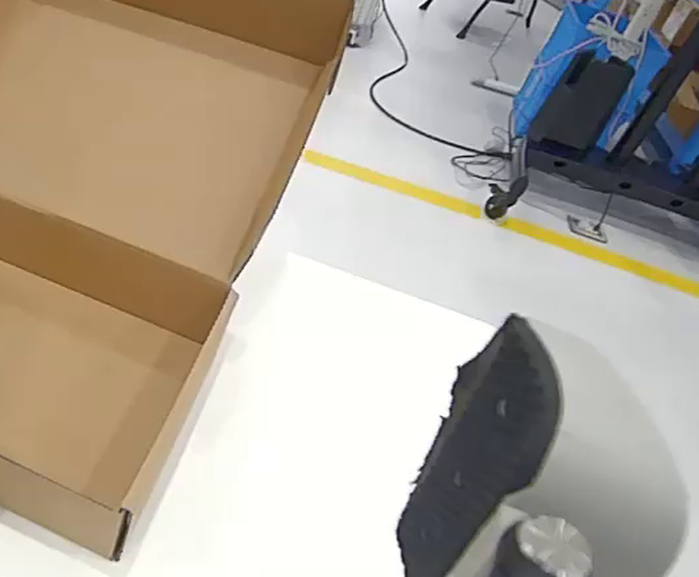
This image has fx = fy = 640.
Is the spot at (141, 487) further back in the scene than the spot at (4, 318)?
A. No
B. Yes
A
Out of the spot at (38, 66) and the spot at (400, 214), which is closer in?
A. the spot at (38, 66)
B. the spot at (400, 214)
A
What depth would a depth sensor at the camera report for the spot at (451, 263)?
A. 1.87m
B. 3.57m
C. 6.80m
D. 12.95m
A
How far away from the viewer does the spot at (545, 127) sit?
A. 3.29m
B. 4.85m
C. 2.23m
C
